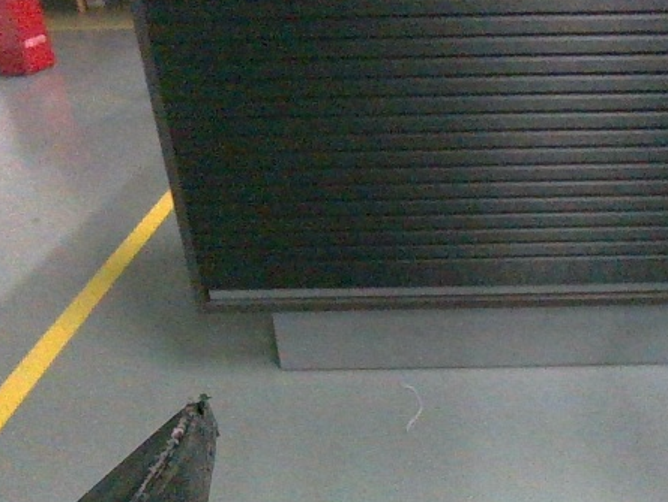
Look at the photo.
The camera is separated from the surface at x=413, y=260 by 830 mm.
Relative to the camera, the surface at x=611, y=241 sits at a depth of 786 mm.
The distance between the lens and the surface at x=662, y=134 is 723 mm.
